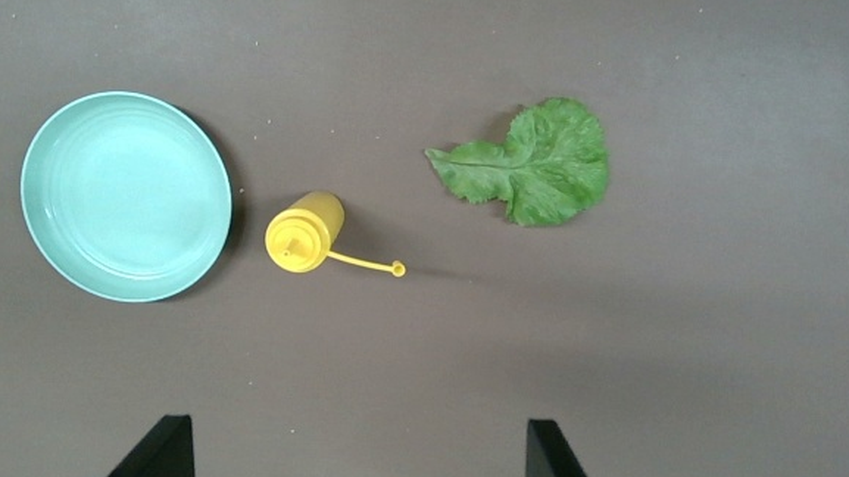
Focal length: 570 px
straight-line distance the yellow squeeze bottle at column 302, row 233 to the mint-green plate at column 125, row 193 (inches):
9.6
